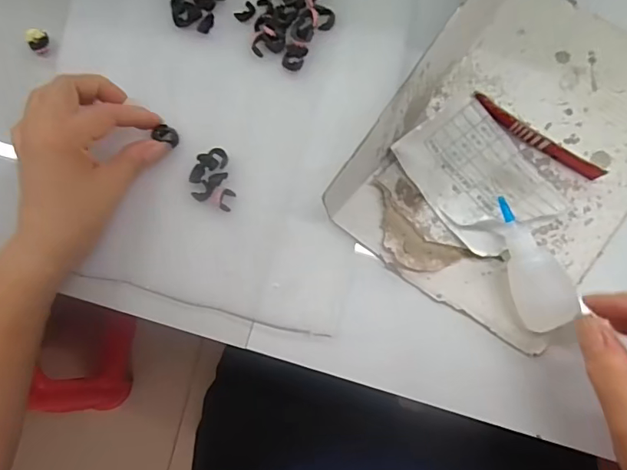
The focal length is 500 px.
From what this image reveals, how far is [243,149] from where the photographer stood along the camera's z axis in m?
0.363

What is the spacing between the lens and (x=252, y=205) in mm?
355

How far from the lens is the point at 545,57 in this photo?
38.4 cm

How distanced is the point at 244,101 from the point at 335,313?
0.169 metres

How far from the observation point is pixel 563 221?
360 mm

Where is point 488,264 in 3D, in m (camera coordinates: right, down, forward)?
(0.117, 0.022, 0.350)

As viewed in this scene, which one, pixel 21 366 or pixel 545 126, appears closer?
pixel 21 366

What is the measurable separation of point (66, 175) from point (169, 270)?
0.093 m

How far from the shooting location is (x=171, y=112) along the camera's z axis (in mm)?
367

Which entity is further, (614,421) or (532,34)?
(532,34)

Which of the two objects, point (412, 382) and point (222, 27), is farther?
point (222, 27)

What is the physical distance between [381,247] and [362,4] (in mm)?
182

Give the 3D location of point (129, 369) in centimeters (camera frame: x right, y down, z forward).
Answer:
(-42.2, 30.9, 107.3)

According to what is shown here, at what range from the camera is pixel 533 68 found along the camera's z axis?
1.254ft

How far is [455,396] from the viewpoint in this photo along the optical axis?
33.5cm

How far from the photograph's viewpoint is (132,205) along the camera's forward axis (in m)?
0.349

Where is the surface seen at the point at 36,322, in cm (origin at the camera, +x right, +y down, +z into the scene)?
(-18.7, 5.9, 31.3)

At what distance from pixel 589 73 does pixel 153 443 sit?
1.121m

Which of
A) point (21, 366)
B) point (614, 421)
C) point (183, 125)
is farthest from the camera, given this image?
point (183, 125)

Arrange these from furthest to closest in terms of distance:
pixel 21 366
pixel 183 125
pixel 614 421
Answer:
pixel 183 125 > pixel 21 366 > pixel 614 421

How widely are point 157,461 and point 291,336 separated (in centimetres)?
97.4

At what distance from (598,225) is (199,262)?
0.908ft

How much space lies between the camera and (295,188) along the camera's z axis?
0.360 metres
